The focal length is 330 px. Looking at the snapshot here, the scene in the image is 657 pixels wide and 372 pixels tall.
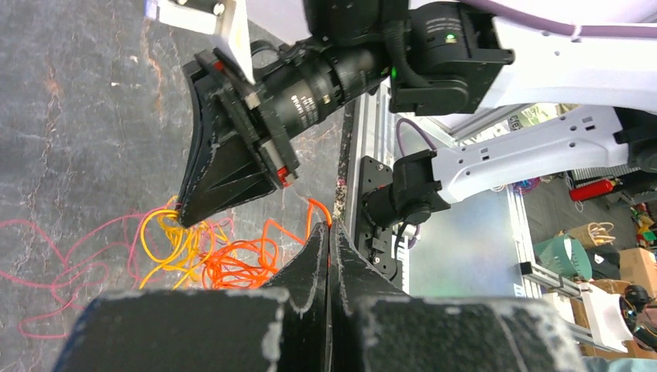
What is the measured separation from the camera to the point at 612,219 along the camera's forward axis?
414.2 centimetres

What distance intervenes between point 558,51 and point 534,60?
0.02 m

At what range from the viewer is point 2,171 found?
11.86 inches

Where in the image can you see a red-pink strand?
(56, 249)

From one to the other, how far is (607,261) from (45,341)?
11.262 ft

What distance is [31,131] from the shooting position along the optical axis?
0.32 m

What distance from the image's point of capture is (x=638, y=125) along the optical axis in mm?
312

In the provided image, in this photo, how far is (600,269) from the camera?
2.52 metres

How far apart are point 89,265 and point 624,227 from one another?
574.4 cm

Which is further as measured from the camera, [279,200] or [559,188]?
[559,188]

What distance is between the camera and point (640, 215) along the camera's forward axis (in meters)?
4.67

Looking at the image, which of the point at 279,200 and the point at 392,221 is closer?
the point at 279,200

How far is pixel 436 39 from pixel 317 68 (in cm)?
8.9

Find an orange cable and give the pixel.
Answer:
(232, 263)

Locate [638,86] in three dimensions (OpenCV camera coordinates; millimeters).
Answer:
(239, -78, 259)

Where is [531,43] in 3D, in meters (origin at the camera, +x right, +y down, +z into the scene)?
(0.146, -0.105, 0.245)

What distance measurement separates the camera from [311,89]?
24.0 cm

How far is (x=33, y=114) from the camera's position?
330mm

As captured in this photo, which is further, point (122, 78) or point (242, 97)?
point (122, 78)
